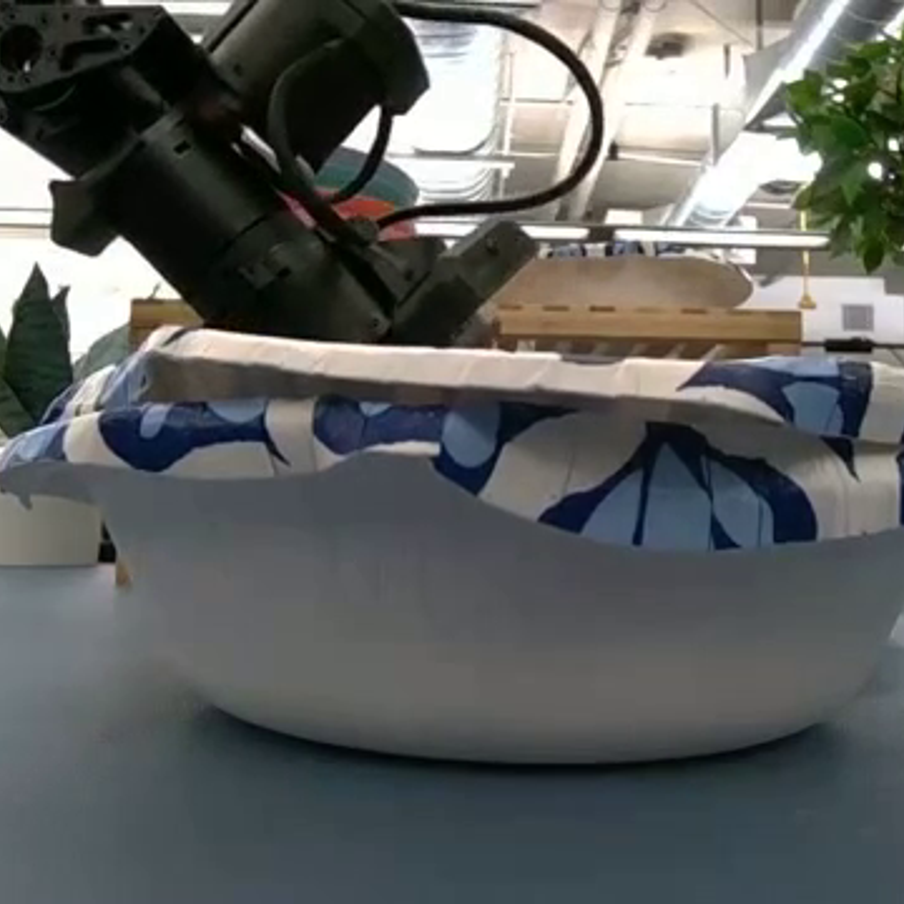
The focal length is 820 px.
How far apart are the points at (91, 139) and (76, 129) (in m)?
0.009
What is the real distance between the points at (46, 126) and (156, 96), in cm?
4.9
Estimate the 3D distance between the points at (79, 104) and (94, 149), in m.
0.020
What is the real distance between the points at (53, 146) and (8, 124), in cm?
1.6
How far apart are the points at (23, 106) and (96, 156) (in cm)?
2.9
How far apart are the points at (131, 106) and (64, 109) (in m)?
0.025
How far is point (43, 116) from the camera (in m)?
0.312
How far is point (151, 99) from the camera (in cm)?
33.7
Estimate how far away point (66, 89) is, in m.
0.308
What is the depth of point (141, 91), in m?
0.330
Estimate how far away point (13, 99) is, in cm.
31.5
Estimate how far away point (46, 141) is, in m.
0.316
